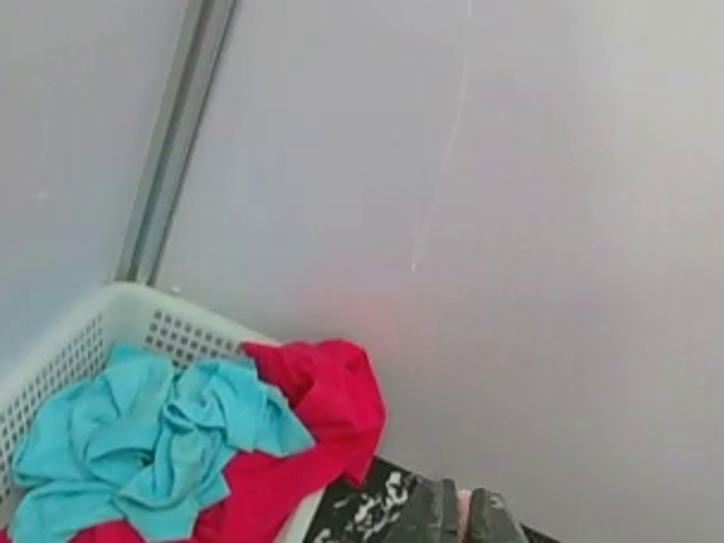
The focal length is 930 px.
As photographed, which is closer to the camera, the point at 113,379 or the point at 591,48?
the point at 591,48

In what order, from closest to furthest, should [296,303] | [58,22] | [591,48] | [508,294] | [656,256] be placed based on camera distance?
[58,22] < [591,48] < [656,256] < [508,294] < [296,303]

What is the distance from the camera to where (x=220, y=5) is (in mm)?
783

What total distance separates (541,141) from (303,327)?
1.006 feet

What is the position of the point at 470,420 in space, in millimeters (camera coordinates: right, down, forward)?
(111, 152, 934)

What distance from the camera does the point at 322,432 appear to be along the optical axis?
2.665ft

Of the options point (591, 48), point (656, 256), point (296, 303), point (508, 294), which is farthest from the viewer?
point (296, 303)

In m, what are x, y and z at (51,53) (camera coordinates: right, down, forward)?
(-0.185, -0.129, 0.605)

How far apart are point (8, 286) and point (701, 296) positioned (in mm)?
560

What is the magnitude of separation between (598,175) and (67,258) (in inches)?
17.23

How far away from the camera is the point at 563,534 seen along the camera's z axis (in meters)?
0.976

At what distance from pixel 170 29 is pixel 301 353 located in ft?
0.964

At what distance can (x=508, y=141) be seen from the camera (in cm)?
78.3

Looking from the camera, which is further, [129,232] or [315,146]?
[129,232]

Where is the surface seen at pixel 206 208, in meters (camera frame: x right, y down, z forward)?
(-0.141, -0.056, 0.895)

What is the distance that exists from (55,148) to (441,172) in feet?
1.014

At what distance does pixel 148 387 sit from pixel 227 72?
274 mm

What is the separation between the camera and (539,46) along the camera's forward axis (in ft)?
2.429

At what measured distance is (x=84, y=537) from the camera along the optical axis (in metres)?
0.721

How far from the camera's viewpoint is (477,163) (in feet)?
2.623

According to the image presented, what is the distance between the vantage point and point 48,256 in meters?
0.744

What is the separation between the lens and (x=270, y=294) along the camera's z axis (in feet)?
3.031

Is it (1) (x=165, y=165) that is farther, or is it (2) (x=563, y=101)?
(1) (x=165, y=165)
